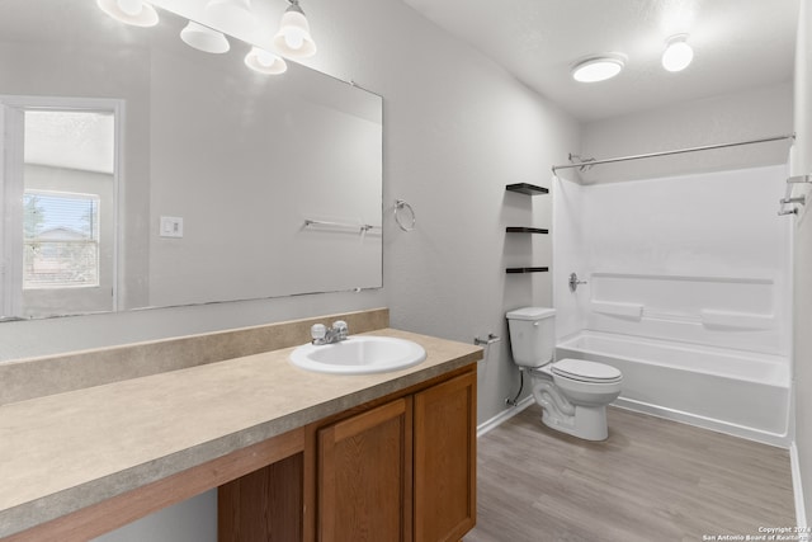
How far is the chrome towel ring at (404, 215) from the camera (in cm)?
208.9
